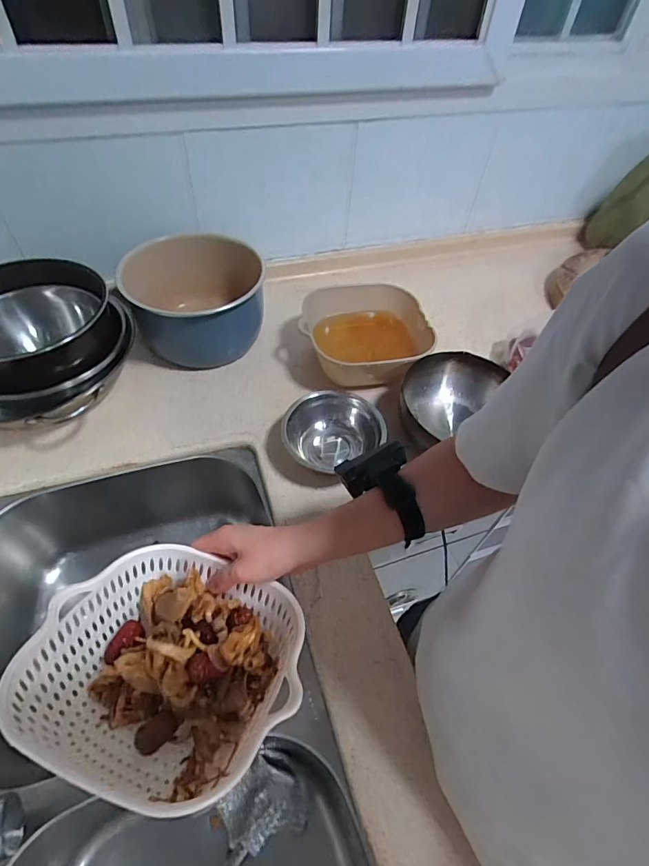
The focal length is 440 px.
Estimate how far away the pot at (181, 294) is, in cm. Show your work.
Endpoints: (115, 286), (263, 286)
Actual size: about 25.5 cm
Size in the image = 263 - 115 = 148 px
Distance from the camera = focal length * actual size / size in the image = 440 * 25.5 / 148 = 75.8 cm
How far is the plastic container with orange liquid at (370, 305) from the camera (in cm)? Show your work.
Endpoints: (300, 330), (434, 330)
Actual size: about 23.7 cm
Size in the image = 434 - 300 = 134 px
Distance from the camera = focal length * actual size / size in the image = 440 * 23.7 / 134 = 77.8 cm
